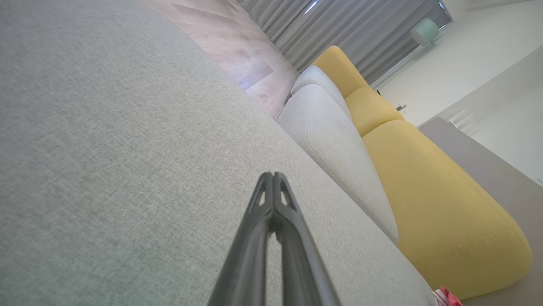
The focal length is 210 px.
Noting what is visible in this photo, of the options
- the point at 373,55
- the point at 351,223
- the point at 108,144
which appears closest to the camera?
the point at 108,144

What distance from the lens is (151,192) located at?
5.63 inches

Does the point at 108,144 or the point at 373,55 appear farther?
the point at 373,55

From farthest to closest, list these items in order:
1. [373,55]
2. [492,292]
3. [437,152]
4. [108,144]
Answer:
[373,55], [437,152], [492,292], [108,144]

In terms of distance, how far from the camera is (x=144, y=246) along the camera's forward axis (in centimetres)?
12.3

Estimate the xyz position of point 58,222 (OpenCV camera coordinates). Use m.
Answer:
(-0.110, 0.031, 0.101)

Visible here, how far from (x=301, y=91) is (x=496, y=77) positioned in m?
1.481

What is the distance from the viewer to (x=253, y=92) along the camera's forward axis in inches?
56.80

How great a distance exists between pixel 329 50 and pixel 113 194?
290.8cm

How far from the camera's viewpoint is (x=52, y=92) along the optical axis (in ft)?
0.433

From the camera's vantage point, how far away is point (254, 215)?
76 mm

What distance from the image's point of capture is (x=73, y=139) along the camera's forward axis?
4.96 inches

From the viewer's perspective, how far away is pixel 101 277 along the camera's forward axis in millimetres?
102

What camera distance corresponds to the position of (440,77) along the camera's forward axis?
1.974 m

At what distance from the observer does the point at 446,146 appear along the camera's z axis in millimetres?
1352

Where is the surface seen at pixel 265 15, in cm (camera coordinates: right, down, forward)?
(-8.1, -225.1, 313.1)

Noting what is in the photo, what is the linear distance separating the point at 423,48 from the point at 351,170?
3249 mm

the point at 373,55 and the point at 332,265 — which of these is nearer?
the point at 332,265

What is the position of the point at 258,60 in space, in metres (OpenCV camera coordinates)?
(-0.121, -0.980, 2.004)

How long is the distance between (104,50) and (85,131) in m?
0.107

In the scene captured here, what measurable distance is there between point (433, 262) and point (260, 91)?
138.9 cm

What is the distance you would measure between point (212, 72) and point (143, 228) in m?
0.274

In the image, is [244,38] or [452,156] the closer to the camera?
[452,156]
